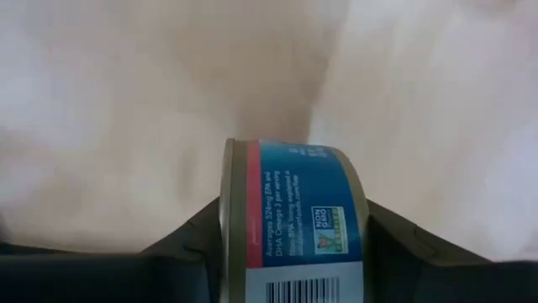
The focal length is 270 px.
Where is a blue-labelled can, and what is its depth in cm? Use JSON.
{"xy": [293, 209], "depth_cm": 7.2}
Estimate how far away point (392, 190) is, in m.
0.176
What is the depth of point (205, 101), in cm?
14.2
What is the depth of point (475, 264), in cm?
4.6
